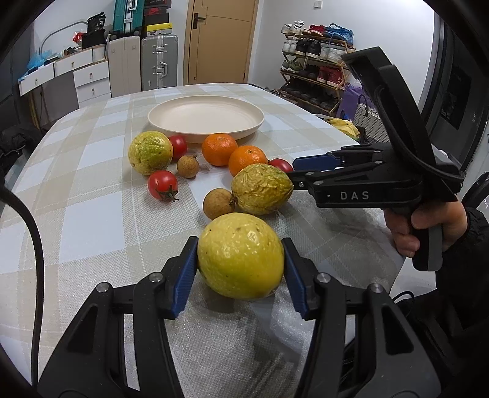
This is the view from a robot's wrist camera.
What width must the gripper clear to close on the large yellow fruit (mm)?
Approx. 49mm
Out of the shoe rack and the large yellow fruit, which one is the farther away?
The shoe rack
what is distance between the shoe rack near (318,70) and the large yellow fruit near (240,256)
Use mm.
Approx. 2076mm
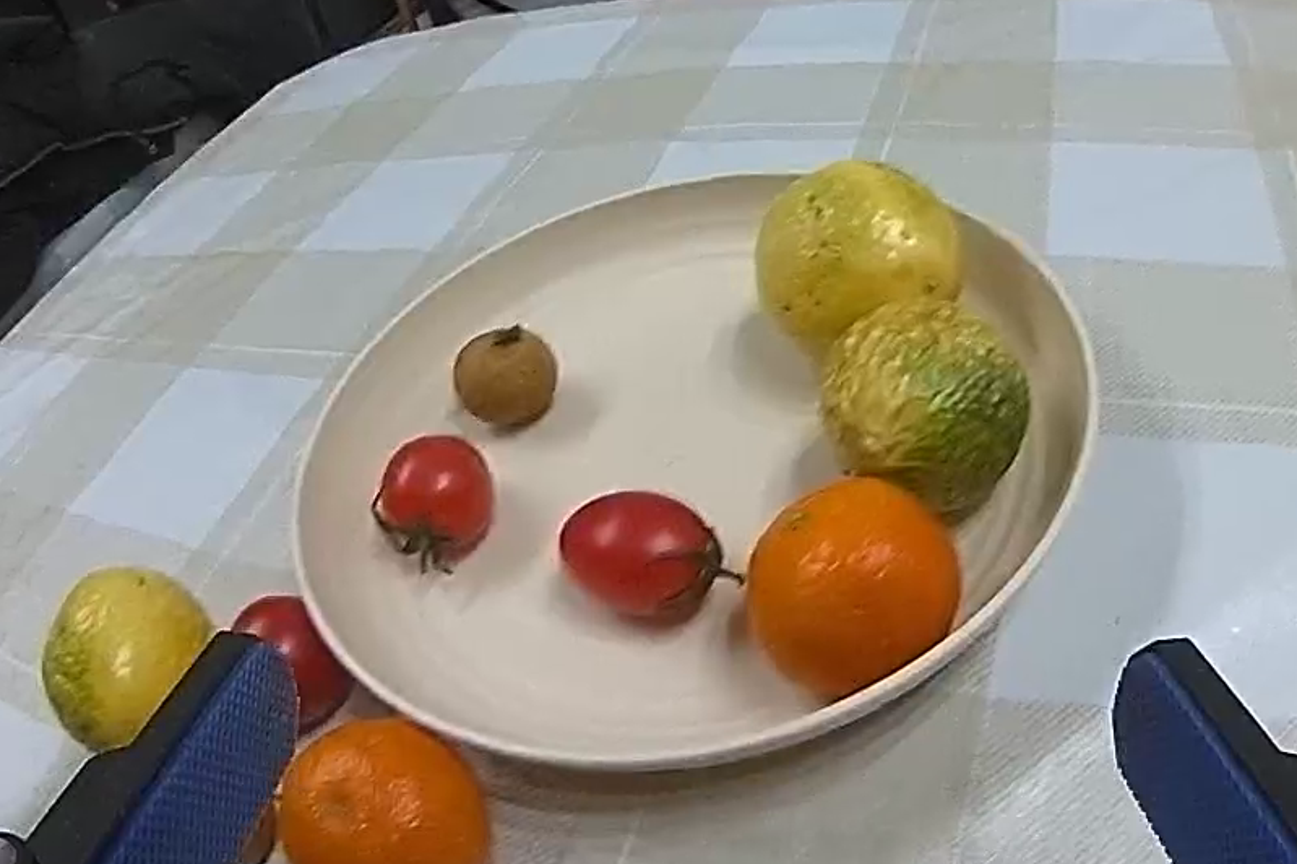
What width must the gripper clear to close on the small brown longan (mm)?
Approx. 30mm
Out of the cream plate and the small brown longan, which one is the farther away?
The small brown longan
what is distance between the small brown longan near (507,377) and the cream plate near (710,699)
Use mm.
Approx. 110mm
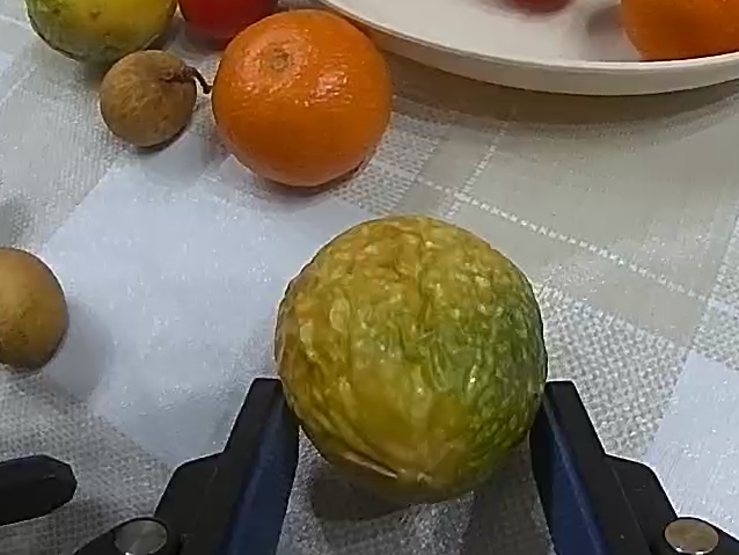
What width must the gripper clear to close on the wrinkled yellow-green fruit (mm)?
Approx. 44mm
Out of the wrinkled yellow-green fruit and the large orange, which one is the farther away?
The large orange
what is distance between the large orange near (300,99) and the wrinkled yellow-green fruit near (412,353)
Use mm.
Approx. 70mm
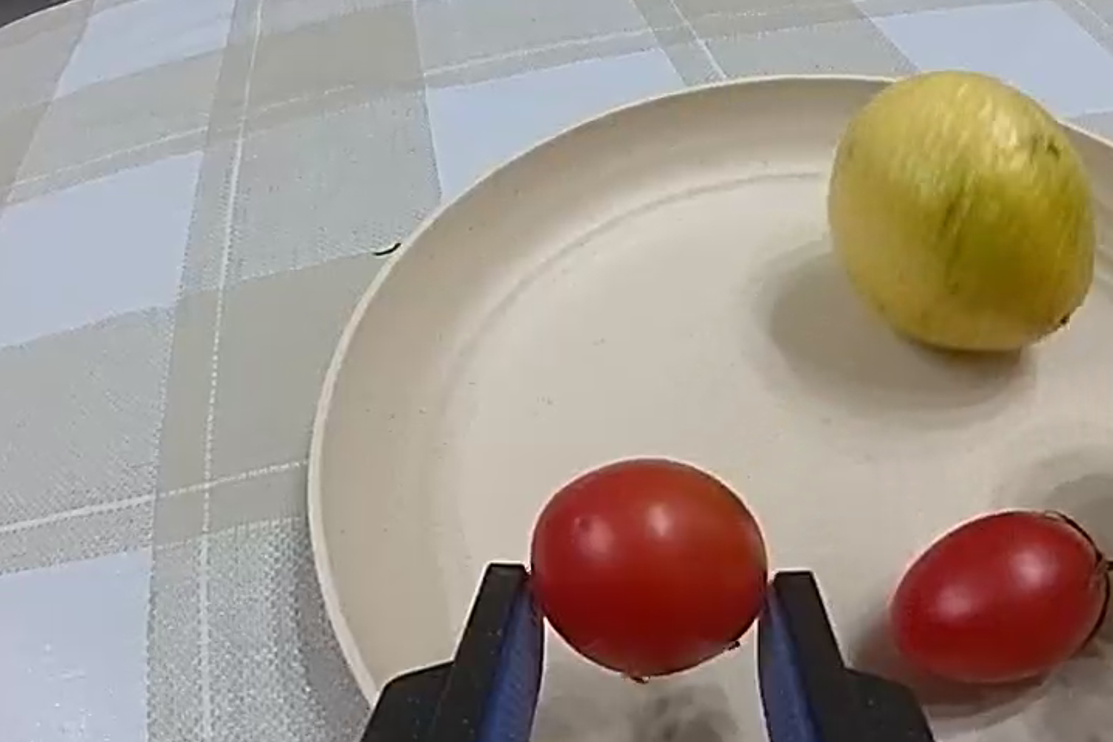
What width must the gripper clear to close on the red tomato (mm)?
Approx. 29mm
Out of the yellow-green lemon and the checked tabletop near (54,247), which one is the farther away?
The checked tabletop
what is distance between the checked tabletop and the yellow-green lemon near (962,211)
Use mm.
Approx. 287mm
